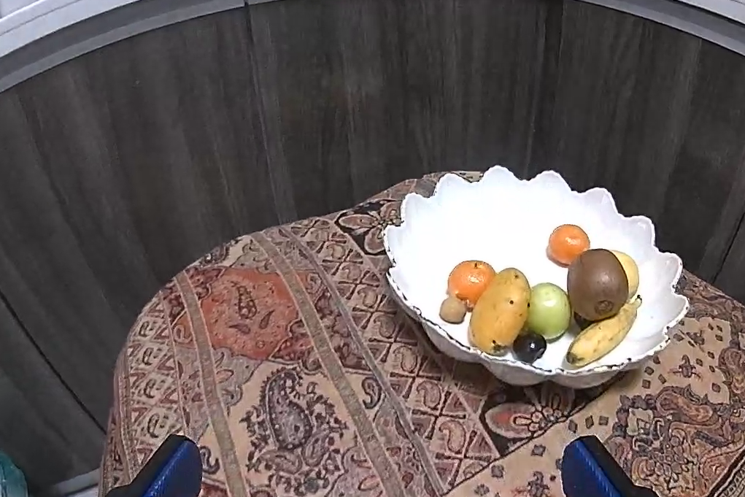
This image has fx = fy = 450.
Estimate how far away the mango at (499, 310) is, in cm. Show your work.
Actual size ~ 4.4 cm
Endpoints: (476, 302), (527, 320)
Apparent size = sqrt((527 - 476)**2 + (320 - 302)**2) = 54 px
Depth = focal length * actual size / apparent size = 450 * 4.4 / 54 = 36.7 cm
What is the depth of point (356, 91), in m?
0.516
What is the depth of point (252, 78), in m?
0.445
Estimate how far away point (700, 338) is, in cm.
37.6
